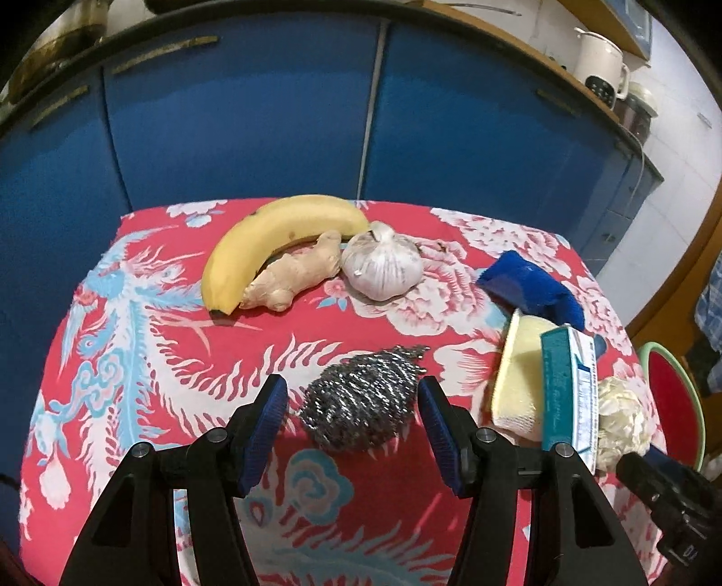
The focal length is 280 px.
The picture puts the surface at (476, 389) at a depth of 15.3 cm.
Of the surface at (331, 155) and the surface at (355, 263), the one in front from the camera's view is the surface at (355, 263).
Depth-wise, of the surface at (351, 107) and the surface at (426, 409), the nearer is the surface at (426, 409).
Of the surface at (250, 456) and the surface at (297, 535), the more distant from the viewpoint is the surface at (297, 535).
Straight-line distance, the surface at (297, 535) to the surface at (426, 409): 8.4 cm.
